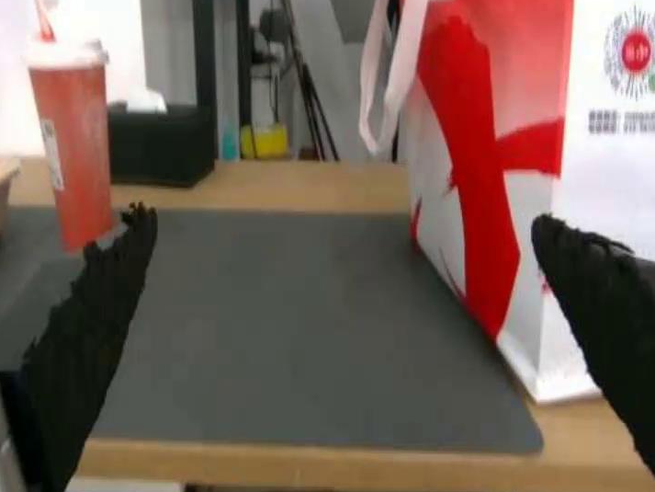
Of point [251, 150] and point [578, 296], the shallower in depth is point [578, 296].
Out of point [67, 176] and point [575, 34], closest to the camera is point [575, 34].
In the depth comparison of point [535, 159] and point [484, 308], the closer one is point [535, 159].
The range from the camera to point [440, 82] is 37.7 cm.
Measured point to point, point [484, 308] and point [251, 150] are 83.8 cm apart.
